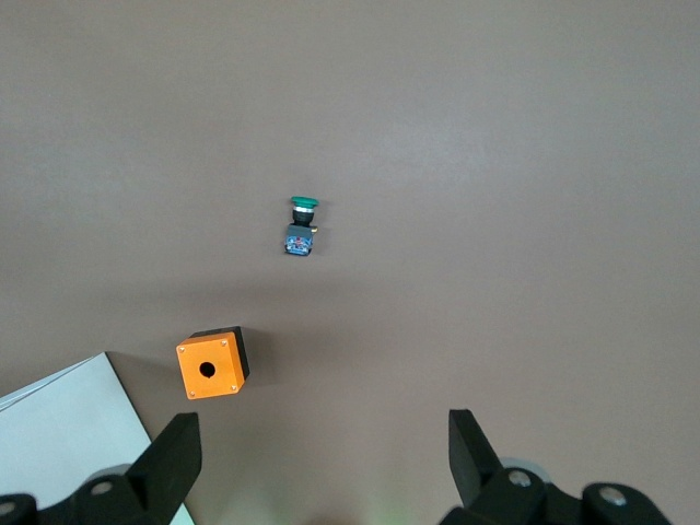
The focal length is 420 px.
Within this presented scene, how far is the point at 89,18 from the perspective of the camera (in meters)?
0.57

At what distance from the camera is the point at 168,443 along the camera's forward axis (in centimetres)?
12.7

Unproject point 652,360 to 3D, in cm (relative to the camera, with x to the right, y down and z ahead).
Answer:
(44.4, 14.2, 62.1)

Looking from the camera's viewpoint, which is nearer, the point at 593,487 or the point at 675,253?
the point at 593,487

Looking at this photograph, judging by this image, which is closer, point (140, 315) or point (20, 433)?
point (20, 433)

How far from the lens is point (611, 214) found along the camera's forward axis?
1.944 ft

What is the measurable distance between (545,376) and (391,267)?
0.28m

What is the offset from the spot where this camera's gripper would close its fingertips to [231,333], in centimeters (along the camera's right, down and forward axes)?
(-16.0, 3.7, 43.3)

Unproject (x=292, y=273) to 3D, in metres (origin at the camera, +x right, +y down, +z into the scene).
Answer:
(-0.087, 0.014, 0.615)

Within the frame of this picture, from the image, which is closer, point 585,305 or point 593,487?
point 593,487

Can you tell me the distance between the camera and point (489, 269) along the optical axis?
0.61 meters

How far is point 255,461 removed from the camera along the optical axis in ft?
2.16

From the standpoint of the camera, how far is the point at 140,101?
58.5 centimetres

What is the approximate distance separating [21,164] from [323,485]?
0.65 m

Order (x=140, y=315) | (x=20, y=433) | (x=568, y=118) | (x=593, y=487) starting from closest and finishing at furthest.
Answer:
(x=593, y=487), (x=20, y=433), (x=568, y=118), (x=140, y=315)

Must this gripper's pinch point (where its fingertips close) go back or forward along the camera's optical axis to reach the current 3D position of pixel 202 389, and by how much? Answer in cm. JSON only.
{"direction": "forward", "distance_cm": 41.1}

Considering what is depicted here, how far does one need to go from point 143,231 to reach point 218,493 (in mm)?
426

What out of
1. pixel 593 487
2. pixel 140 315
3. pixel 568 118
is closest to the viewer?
pixel 593 487

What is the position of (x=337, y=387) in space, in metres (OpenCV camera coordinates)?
(-0.023, 0.186, 0.638)

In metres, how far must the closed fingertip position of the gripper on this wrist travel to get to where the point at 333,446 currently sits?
0.54

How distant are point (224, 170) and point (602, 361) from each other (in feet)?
2.02

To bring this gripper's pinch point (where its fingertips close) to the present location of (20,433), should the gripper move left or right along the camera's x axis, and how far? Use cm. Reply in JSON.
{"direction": "left", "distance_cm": 34.6}

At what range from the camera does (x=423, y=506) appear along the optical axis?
66.3 cm

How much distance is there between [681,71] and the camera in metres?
0.56

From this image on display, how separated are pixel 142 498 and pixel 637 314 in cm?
68.6

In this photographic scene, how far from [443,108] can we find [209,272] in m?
0.41

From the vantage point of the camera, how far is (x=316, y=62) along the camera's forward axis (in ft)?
1.88
